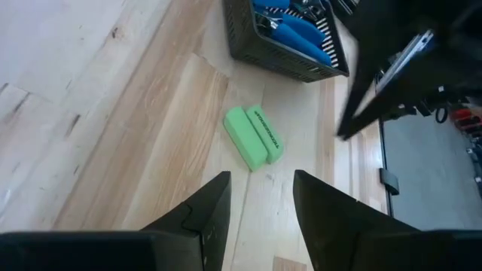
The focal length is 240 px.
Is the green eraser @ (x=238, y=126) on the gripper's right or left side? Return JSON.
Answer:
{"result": "left"}
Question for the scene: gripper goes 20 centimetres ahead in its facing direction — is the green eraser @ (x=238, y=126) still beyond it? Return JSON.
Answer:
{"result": false}
